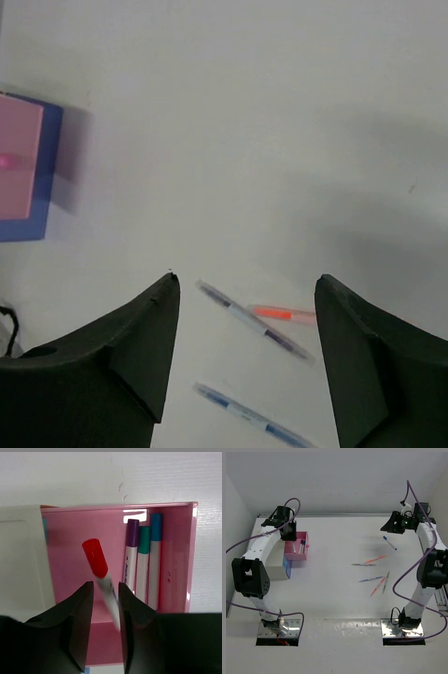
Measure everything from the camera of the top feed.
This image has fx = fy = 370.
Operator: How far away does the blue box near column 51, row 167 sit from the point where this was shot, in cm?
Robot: Estimated at 61.5 cm.
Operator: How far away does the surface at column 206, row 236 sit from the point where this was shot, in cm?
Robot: Estimated at 40.2 cm.
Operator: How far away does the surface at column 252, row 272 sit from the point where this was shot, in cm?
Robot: Estimated at 36.3 cm.
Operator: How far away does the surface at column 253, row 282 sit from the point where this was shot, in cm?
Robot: Estimated at 36.2 cm.
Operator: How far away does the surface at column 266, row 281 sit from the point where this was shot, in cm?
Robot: Estimated at 35.2 cm.
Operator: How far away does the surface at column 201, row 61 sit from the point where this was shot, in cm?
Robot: Estimated at 40.7 cm.
